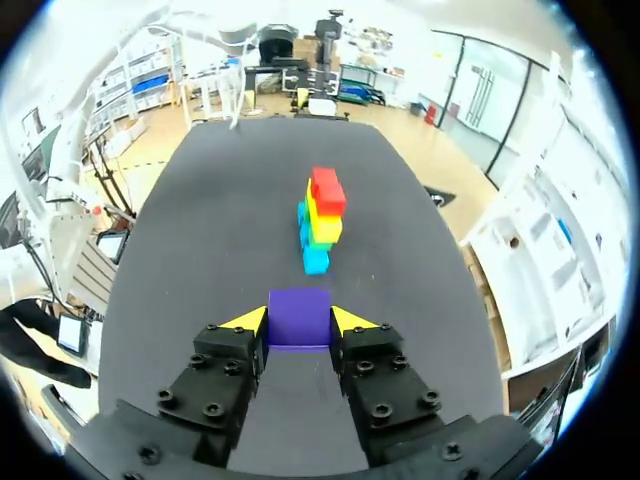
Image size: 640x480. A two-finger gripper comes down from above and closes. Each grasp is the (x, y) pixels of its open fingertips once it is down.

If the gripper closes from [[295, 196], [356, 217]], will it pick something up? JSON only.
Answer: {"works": true}

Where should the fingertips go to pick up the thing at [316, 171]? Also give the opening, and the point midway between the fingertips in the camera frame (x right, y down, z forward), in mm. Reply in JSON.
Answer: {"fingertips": [[298, 204], [351, 204]], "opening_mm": 72, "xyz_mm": [24, -38, 273]}

